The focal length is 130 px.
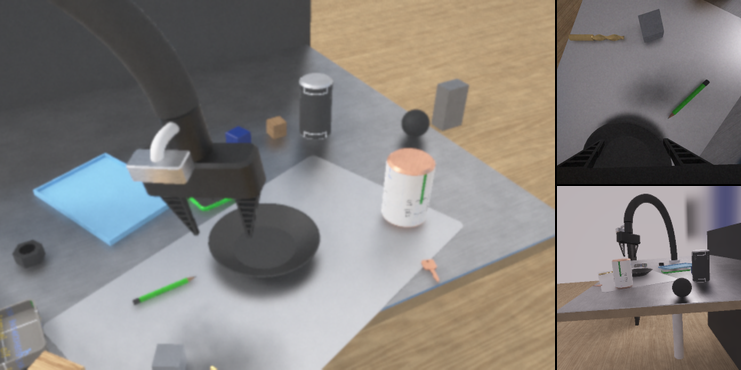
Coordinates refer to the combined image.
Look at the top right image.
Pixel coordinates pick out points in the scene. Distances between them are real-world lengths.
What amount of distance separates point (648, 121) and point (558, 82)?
19.6cm

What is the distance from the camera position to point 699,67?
237 mm

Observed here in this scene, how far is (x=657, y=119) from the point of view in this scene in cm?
25.3

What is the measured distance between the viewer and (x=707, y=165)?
75 mm

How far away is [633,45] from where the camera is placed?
23.6 cm

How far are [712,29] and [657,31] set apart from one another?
0.320ft

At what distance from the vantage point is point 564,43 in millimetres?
1113

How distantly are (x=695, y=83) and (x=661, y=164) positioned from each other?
16.5 centimetres

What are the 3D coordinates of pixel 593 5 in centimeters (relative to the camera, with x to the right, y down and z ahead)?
(-9.9, -15.3, 22.9)

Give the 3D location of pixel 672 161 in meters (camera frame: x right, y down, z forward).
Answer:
(0.046, 0.139, 0.264)

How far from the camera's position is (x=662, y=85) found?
0.800 feet

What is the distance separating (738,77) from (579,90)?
0.958 feet

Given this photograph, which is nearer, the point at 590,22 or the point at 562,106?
the point at 590,22

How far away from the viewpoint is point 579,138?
0.870 feet

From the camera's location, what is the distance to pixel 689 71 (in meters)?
0.24
